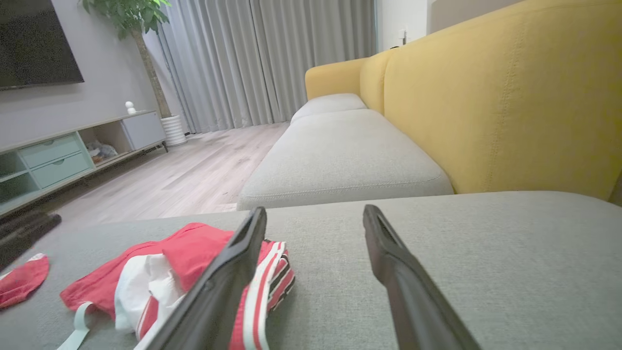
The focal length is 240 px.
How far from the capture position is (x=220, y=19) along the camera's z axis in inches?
125.23

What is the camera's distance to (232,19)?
3172mm

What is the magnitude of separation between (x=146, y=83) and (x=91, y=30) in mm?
751

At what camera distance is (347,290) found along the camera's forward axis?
247mm

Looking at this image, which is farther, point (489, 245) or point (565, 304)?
point (489, 245)

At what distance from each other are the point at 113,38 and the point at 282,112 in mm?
2142

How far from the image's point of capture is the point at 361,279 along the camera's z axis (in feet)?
0.843

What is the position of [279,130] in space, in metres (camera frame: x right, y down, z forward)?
(-0.413, -0.842, 3.123)

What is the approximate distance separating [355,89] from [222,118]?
2219 mm

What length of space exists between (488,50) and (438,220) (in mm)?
384

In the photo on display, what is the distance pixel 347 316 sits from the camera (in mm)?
223

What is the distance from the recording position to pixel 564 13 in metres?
0.361

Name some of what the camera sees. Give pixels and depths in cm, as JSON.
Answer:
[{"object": "wooden floor", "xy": [184, 170], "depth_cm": 208.6}]

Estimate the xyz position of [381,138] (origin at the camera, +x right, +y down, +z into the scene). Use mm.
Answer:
(242, -196, 824)

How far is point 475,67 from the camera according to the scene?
0.495 m

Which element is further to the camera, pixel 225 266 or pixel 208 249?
pixel 208 249

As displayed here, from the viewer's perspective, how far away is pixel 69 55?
2026mm

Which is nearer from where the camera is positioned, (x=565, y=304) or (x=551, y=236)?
(x=565, y=304)
